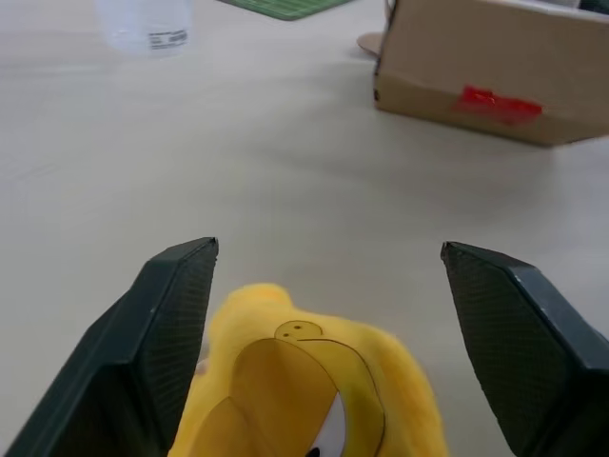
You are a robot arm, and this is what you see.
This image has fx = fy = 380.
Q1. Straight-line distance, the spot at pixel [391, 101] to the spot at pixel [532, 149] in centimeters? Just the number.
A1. 11.5

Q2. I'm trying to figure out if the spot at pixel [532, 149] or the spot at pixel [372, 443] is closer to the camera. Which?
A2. spot at pixel [372, 443]

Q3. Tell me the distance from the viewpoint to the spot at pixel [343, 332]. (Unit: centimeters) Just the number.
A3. 12.9

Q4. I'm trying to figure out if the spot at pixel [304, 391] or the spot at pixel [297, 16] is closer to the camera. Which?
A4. spot at pixel [304, 391]

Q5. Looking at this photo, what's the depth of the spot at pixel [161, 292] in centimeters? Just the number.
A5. 6.7

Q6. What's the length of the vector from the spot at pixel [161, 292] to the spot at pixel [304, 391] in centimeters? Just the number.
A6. 6.9

